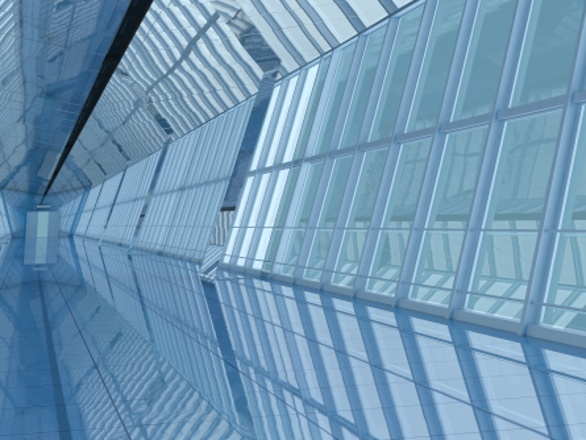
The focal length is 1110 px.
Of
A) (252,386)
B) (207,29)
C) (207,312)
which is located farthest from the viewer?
(207,29)

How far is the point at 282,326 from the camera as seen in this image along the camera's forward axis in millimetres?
12792

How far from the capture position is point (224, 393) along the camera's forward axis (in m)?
8.07

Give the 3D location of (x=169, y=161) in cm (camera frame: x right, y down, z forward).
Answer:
(-448, -218, 4202)

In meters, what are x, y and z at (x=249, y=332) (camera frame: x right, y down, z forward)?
(-0.42, 1.06, 12.17)

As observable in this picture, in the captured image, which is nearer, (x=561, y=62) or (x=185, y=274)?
(x=185, y=274)

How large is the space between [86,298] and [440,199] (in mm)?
15680

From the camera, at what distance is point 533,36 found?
35.4m

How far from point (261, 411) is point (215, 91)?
2117 cm

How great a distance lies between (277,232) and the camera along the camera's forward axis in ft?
131

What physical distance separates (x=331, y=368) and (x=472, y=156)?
24.1 m

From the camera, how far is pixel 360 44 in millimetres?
21154

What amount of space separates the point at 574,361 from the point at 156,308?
306 inches

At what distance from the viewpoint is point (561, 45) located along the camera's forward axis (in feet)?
117

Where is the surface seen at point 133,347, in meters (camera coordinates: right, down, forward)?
(-1.44, 1.08, 11.12)

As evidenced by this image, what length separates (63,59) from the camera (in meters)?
18.7

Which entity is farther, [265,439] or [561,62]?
[561,62]

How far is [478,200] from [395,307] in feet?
7.45

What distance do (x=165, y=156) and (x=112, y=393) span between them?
3410cm

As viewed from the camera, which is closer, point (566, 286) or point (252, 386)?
point (252, 386)

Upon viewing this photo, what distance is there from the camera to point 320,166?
37.5 m

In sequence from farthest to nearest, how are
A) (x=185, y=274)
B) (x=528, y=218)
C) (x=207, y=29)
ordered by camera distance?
(x=528, y=218), (x=185, y=274), (x=207, y=29)

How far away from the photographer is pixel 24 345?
11.5m
